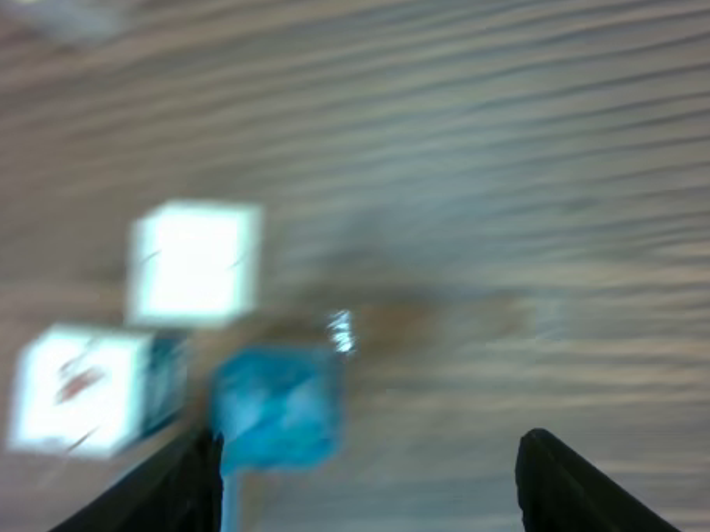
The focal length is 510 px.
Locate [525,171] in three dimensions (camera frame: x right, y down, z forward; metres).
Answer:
(0.058, -0.032, 0.169)

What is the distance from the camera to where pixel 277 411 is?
5.42 inches

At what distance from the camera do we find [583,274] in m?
0.166

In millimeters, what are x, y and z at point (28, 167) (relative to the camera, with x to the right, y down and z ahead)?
(-112, -34, 178)

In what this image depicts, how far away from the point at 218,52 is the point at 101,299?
9.4cm

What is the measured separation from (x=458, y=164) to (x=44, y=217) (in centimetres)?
14.2

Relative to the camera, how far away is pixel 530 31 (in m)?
0.172

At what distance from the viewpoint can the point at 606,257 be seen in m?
0.166

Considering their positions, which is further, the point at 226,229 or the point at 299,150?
the point at 299,150

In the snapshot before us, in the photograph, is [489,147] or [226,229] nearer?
[226,229]

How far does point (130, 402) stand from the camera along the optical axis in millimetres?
141

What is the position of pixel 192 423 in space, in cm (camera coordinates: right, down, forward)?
(-5.4, 5.2, 17.0)

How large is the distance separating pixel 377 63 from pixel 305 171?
45mm

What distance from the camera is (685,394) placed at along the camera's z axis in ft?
0.530

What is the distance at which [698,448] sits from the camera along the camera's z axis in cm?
16.0

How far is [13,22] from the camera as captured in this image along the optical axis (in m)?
0.182

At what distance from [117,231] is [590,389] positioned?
0.551ft

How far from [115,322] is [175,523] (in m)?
0.114

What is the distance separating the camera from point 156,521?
69mm

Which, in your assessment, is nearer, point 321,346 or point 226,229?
point 226,229

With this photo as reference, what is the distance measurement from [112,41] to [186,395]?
0.411 ft
